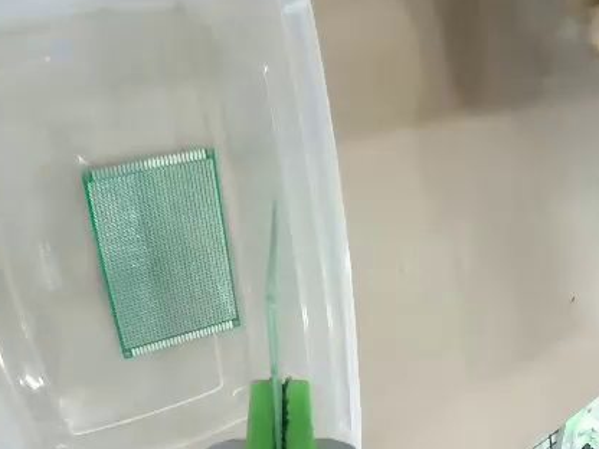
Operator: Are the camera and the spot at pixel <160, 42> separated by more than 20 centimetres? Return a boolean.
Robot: true
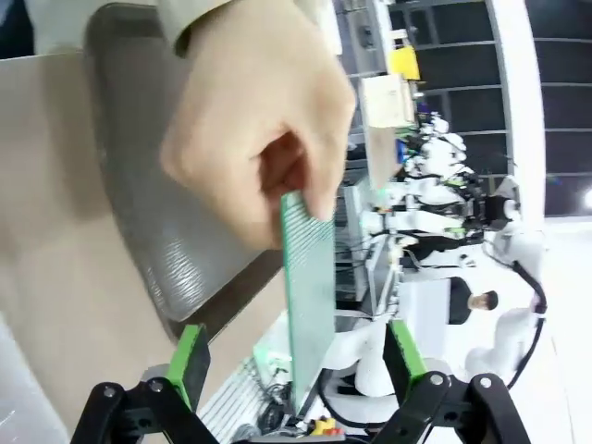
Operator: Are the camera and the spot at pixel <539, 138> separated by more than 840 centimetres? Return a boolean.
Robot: false
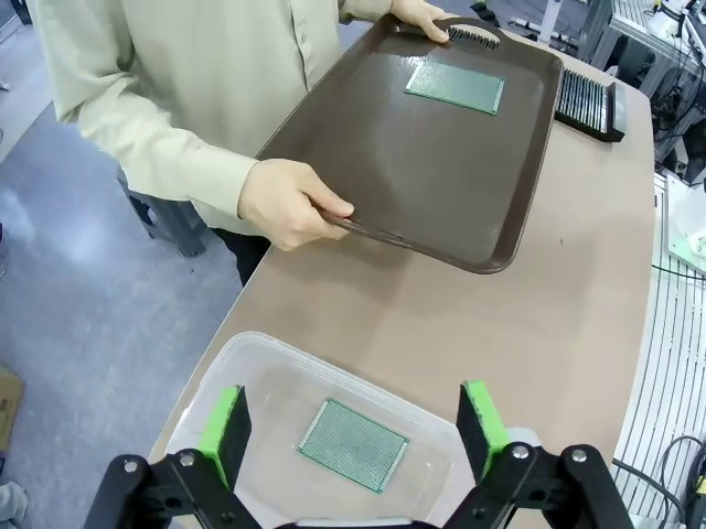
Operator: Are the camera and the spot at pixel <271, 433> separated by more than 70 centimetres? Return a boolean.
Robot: false
